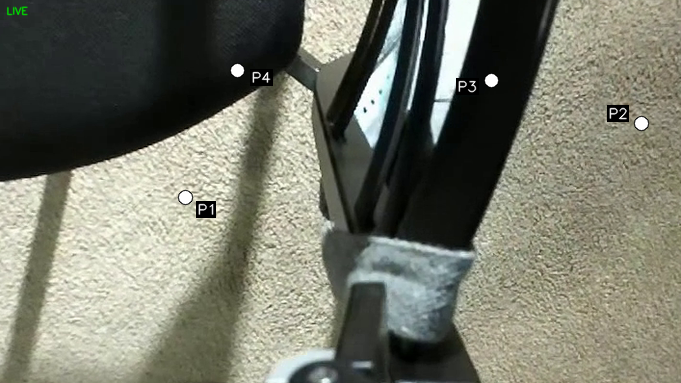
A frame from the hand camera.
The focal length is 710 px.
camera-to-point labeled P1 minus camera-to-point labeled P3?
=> 94.9 centimeters.
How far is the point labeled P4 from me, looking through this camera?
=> 60.1 centimeters.
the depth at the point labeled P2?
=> 101.9 centimeters.
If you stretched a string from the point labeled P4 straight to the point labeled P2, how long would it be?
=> 67.5 centimeters.
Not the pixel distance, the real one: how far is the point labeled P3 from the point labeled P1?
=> 98.7 centimeters.
